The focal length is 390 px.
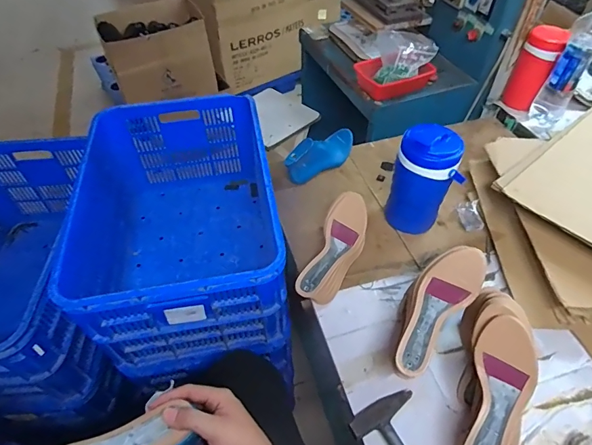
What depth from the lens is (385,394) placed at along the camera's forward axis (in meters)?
0.70

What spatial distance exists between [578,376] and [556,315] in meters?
0.11

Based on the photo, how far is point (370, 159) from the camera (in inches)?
43.94

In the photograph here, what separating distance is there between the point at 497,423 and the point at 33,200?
1.40 meters

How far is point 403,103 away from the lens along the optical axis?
125.4 cm

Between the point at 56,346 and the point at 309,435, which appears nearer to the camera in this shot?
the point at 56,346

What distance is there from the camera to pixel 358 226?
2.790ft

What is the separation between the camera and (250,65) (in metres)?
2.57

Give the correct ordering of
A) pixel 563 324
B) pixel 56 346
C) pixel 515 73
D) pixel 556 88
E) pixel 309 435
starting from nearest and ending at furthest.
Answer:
1. pixel 563 324
2. pixel 56 346
3. pixel 556 88
4. pixel 515 73
5. pixel 309 435

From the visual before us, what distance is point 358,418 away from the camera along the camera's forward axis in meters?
0.65

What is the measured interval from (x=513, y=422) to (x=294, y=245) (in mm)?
513

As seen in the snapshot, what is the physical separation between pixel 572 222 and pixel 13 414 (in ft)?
4.57

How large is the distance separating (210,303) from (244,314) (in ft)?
0.28

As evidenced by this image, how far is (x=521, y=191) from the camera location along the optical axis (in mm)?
836

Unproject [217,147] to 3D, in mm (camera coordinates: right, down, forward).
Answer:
(-248, -235, 1238)

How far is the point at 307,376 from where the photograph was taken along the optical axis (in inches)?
60.56

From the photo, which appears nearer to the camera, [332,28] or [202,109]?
[202,109]

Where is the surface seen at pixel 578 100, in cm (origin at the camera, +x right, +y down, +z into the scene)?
(89.1, -38.4, 124.5)

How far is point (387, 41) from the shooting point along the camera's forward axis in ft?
3.88

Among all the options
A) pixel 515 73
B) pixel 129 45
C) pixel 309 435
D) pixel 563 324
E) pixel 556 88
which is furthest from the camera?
pixel 129 45

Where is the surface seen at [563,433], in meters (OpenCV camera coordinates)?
(0.440, 0.347, 0.648)

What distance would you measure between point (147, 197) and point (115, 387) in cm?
56.8
